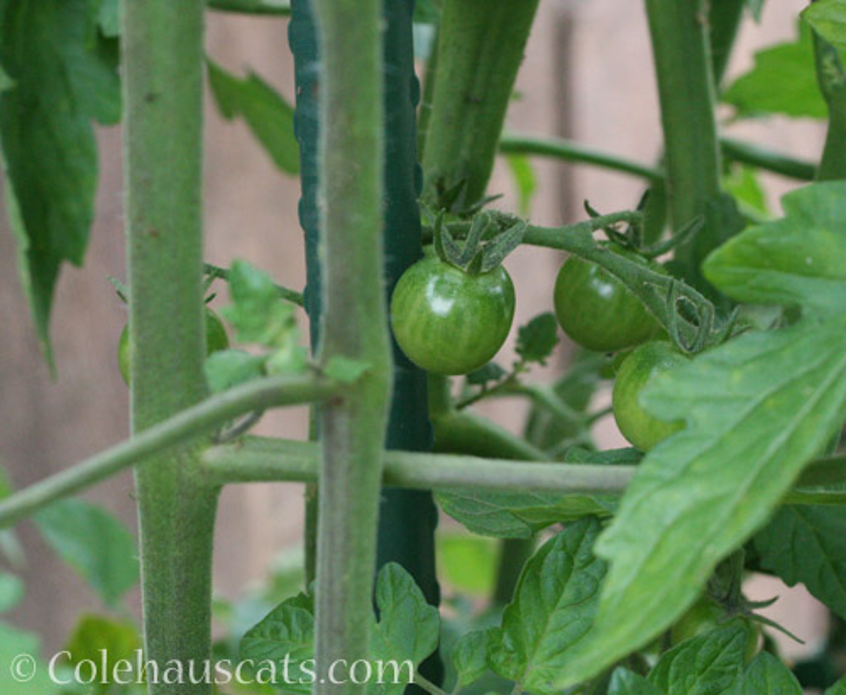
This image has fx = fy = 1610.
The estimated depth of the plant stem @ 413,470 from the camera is 251 mm.
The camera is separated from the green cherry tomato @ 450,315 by 298 mm.
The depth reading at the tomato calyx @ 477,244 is 301 mm.
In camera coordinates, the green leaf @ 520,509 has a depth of 300 mm.
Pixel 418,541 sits 332 mm from the camera.
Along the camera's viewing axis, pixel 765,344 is 244 mm out.
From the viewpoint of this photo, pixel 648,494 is 233 mm away.
